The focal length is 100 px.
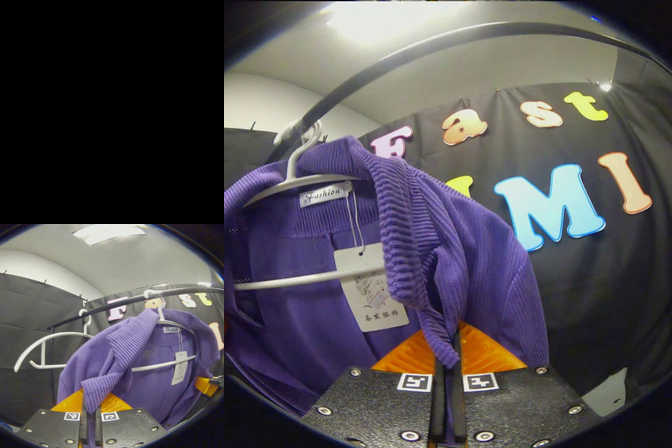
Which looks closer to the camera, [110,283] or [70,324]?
[70,324]

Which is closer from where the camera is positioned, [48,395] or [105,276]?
[48,395]

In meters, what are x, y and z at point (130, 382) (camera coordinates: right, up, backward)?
(0.032, -0.082, -0.141)

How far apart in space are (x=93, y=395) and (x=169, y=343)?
20.3 cm

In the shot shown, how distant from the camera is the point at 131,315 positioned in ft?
3.367

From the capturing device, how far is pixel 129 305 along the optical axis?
1.076 metres

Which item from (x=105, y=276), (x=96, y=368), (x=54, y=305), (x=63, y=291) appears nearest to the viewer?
(x=96, y=368)

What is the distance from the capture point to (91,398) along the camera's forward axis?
8.0 centimetres

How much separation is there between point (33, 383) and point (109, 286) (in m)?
2.980

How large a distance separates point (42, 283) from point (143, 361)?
137.7 centimetres

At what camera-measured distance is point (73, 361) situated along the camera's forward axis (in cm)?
13.4

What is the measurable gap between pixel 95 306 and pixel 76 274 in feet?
5.065

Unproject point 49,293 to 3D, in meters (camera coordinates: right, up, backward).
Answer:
(-0.718, 0.601, -0.913)

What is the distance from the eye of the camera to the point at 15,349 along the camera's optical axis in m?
0.508

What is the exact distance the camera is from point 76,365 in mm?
133

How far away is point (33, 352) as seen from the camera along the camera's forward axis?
0.642m

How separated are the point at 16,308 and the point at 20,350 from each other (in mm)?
463

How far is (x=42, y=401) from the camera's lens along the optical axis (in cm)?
54.3

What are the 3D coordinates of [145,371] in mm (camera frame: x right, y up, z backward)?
(71, -78, -179)

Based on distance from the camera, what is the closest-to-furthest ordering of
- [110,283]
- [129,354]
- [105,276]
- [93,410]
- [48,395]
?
[93,410] < [129,354] < [48,395] < [105,276] < [110,283]

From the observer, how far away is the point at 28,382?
1.697ft

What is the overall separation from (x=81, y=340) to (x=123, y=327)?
3.472 ft

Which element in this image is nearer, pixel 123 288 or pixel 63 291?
pixel 63 291
